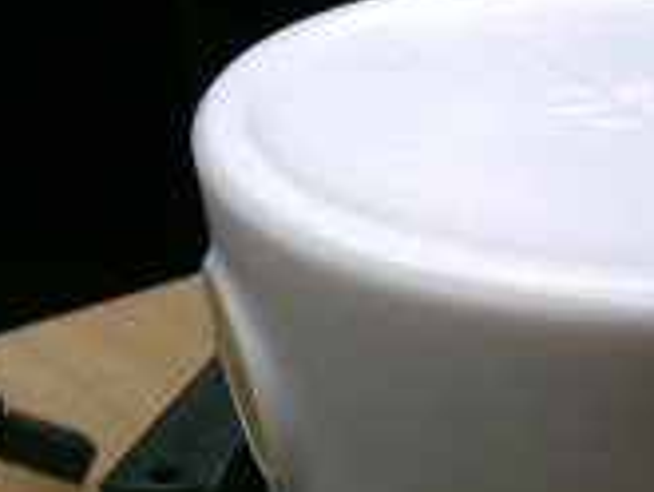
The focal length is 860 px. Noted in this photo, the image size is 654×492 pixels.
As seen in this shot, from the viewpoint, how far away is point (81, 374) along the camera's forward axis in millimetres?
485

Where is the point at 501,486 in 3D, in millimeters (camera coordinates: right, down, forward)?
(10, 14, 50)

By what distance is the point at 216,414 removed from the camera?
3.14 inches

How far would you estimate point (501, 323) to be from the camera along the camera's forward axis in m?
0.045

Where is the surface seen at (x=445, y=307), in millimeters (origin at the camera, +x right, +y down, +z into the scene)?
(7, 3, 47)

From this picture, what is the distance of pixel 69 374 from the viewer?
0.486m

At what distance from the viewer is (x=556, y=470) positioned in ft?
0.158

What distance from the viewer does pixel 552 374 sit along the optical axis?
0.045m

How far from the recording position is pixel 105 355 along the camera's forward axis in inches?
19.71

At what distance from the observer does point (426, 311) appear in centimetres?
4.7

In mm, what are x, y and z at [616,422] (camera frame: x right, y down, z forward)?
(16, 10, 46)

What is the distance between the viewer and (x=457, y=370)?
48 mm
